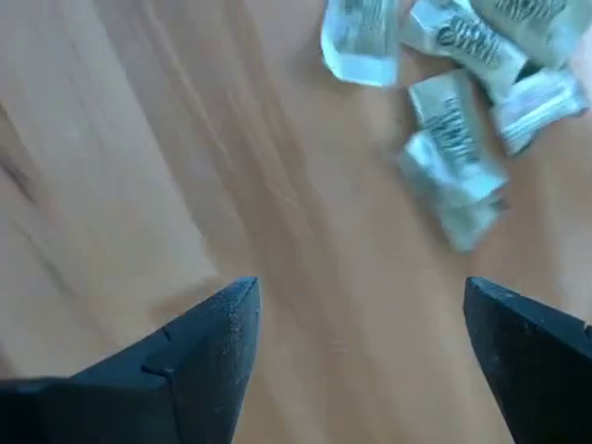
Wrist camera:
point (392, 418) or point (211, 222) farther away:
point (392, 418)
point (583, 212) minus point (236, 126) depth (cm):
3.4
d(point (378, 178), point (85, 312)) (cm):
13.6
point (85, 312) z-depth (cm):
17.0
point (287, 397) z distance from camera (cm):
19.1
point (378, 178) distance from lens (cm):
18.2
